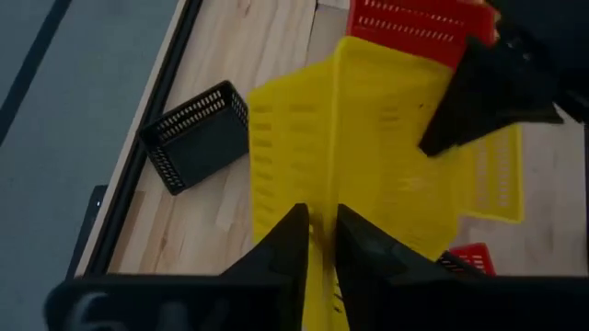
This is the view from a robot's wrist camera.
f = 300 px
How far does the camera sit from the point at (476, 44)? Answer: ~0.169 meters
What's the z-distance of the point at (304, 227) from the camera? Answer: ~0.087 meters
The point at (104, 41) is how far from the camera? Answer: ~1.394 meters
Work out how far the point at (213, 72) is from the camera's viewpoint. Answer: ~0.505 meters
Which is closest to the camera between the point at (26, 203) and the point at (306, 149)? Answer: the point at (306, 149)
